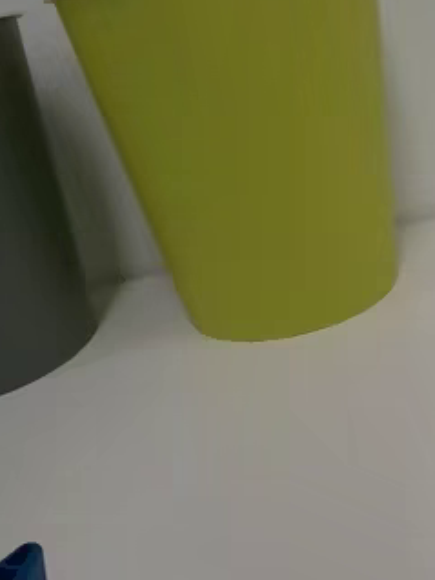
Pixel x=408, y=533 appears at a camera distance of 274 mm.
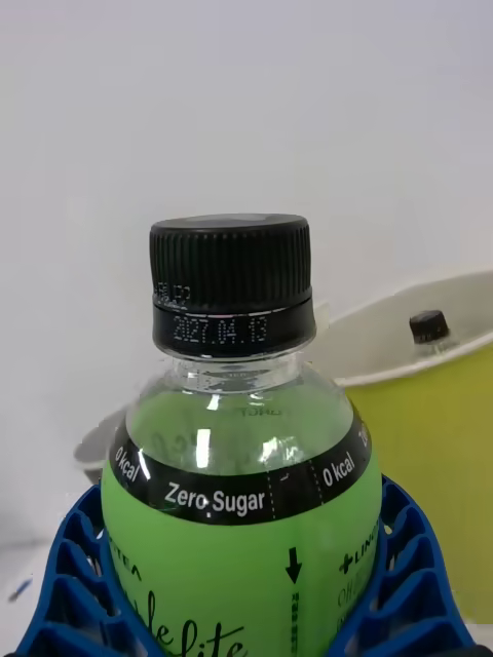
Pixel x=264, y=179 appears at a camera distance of 419 mm.
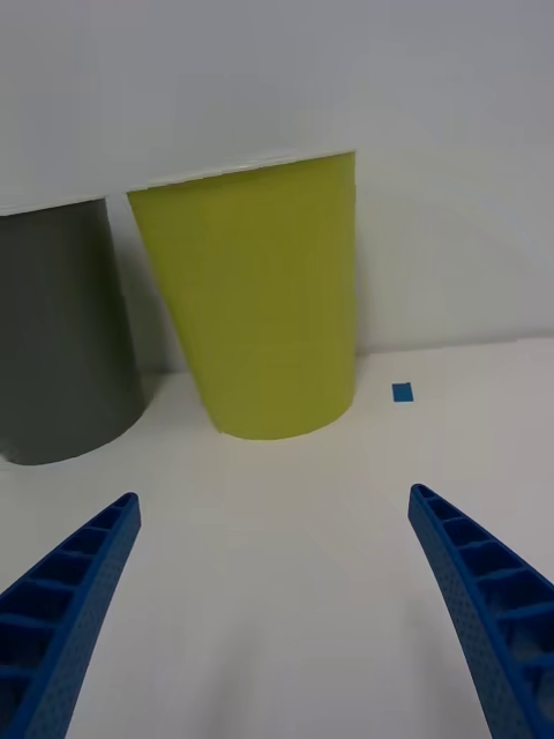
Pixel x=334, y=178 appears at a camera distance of 340 mm.
